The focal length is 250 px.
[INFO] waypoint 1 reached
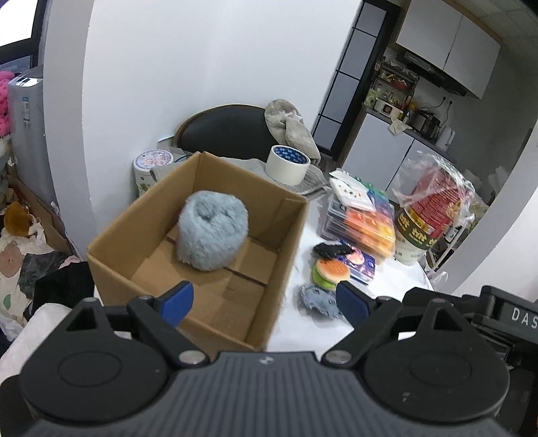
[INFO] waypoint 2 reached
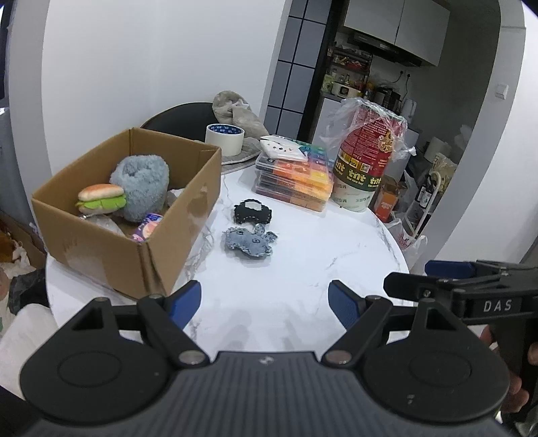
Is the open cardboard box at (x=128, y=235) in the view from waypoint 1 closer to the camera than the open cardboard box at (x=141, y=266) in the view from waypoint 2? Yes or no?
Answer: No
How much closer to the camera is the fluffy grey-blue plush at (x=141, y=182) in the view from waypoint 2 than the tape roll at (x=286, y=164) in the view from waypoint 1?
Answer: 20.0 cm
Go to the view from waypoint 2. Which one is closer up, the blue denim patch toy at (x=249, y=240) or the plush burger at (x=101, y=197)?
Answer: The plush burger
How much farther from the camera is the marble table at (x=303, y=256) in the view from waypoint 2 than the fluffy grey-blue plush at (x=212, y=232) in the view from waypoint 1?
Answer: 8.3 cm
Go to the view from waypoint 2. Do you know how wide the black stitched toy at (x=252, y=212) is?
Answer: ~3.9 cm
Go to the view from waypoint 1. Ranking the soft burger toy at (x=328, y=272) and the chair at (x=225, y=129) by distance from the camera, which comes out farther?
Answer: The chair
